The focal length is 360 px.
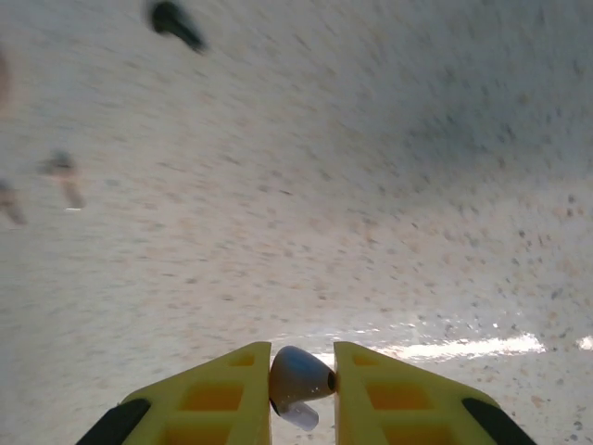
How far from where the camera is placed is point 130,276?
22.1 centimetres

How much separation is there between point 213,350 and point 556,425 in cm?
17.0

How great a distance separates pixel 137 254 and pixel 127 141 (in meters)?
0.066

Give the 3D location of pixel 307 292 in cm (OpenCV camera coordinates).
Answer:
(0.5, 3.3, 18.3)

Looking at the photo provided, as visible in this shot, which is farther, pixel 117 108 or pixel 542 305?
pixel 117 108

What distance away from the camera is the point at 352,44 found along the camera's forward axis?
0.154 metres

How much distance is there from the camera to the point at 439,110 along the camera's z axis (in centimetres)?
14.7

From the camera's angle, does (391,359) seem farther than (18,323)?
No

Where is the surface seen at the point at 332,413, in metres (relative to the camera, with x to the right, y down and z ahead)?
(0.018, 0.099, 0.191)

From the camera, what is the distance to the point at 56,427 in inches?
10.90

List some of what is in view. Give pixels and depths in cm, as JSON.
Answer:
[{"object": "lilac earbud", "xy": [295, 379], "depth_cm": 8.7}]

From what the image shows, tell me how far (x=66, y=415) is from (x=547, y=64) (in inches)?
14.23

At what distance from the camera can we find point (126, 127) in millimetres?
202

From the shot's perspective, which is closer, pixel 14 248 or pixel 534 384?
pixel 534 384

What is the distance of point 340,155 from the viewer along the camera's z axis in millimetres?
164

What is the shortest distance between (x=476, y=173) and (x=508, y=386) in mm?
94

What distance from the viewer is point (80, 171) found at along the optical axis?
220 millimetres

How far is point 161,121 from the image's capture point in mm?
193
